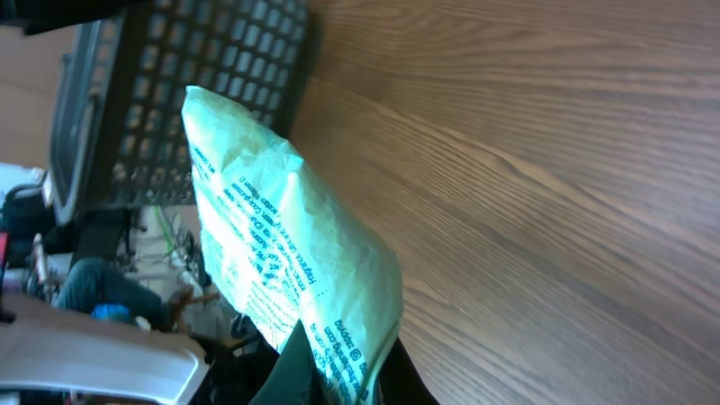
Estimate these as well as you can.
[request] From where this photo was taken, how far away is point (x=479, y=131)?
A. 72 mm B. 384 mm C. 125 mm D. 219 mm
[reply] B. 384 mm
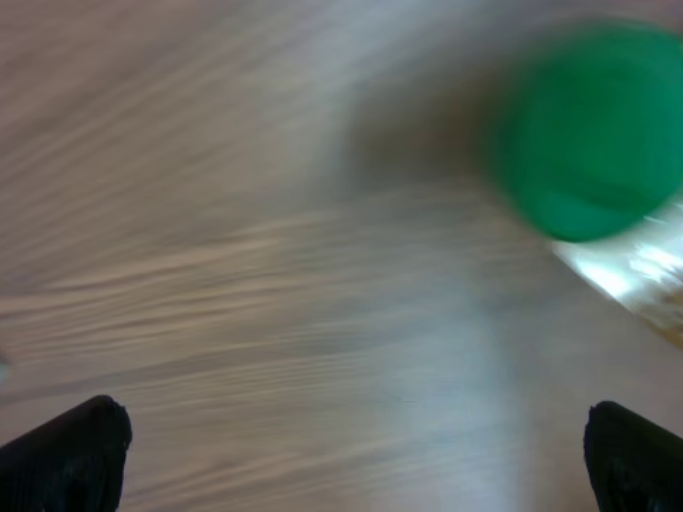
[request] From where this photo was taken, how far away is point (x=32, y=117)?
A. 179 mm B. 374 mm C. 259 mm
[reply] C. 259 mm
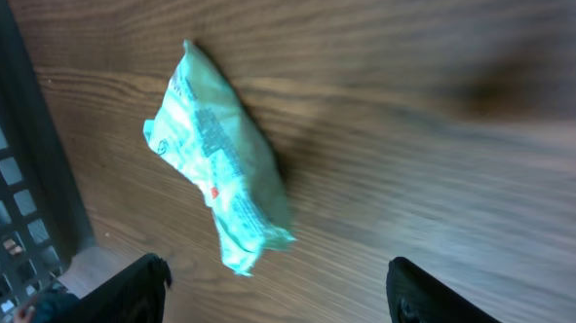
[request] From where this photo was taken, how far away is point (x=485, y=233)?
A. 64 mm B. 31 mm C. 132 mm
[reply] C. 132 mm
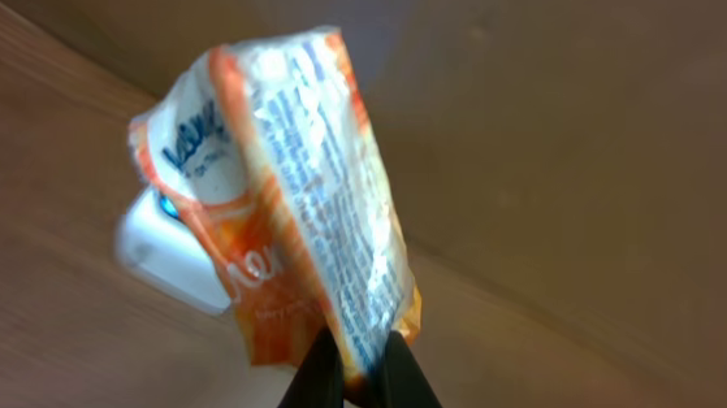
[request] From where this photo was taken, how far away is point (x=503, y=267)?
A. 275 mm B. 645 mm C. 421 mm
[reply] C. 421 mm
